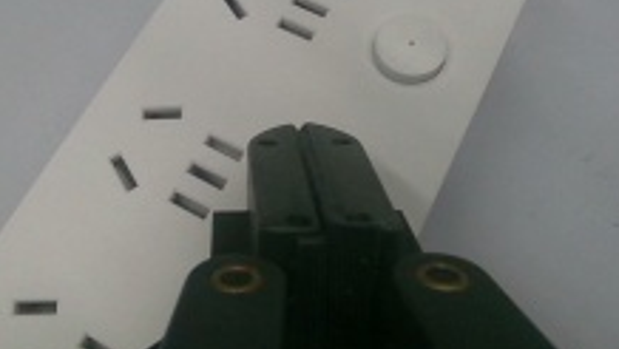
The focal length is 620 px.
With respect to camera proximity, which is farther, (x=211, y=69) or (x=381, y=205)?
(x=211, y=69)

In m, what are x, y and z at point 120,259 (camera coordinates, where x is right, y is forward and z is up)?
(-0.033, 0.107, -0.015)

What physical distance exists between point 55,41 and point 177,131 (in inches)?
2.50

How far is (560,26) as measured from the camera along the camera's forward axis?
0.548ft

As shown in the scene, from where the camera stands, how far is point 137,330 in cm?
10.3

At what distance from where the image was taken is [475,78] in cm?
12.4

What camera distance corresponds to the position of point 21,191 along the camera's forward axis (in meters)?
0.14

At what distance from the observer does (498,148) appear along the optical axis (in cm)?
15.4

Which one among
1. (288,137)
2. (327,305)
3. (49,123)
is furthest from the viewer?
(49,123)

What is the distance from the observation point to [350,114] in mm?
120

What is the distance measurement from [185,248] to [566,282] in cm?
8.6

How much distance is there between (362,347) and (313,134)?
0.03 m

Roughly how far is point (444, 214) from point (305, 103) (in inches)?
1.88

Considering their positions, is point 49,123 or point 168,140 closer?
point 168,140

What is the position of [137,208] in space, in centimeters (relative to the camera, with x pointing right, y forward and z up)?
(-3.1, 11.0, -0.6)

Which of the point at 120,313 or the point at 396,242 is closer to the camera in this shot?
the point at 396,242

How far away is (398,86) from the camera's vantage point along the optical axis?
0.402 feet

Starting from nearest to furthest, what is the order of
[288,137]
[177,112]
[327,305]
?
[327,305] → [288,137] → [177,112]

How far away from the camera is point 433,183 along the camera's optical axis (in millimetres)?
116

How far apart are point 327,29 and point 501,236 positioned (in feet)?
0.20

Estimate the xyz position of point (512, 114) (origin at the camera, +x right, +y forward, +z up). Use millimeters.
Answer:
(49, 157, 15)

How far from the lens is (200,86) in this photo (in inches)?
4.70

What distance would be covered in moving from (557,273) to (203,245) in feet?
0.27
